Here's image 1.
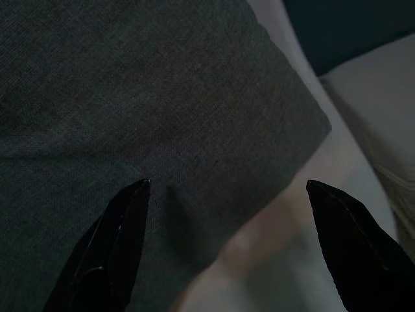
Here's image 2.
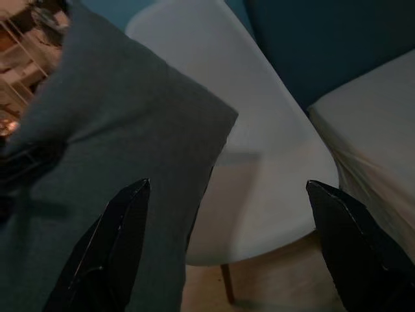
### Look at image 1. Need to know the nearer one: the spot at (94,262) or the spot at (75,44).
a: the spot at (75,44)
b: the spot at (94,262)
b

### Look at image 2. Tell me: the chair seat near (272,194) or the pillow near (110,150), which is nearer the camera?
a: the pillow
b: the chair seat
a

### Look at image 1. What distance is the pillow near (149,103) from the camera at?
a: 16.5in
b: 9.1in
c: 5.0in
c

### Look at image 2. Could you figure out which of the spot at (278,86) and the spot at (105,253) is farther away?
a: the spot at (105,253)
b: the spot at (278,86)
b

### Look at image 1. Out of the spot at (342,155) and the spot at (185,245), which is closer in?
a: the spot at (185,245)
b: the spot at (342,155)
a

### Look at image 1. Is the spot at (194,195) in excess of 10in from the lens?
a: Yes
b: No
b

